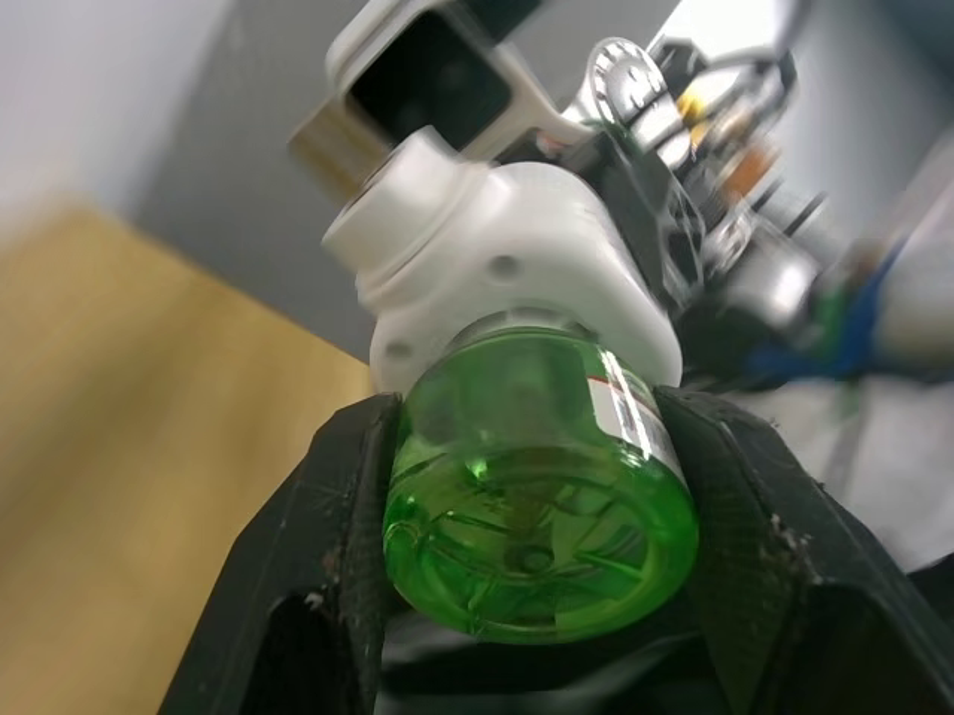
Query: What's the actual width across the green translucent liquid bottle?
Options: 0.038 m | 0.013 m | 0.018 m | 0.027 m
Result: 0.038 m
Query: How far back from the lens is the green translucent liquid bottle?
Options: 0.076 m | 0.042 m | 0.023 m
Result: 0.076 m
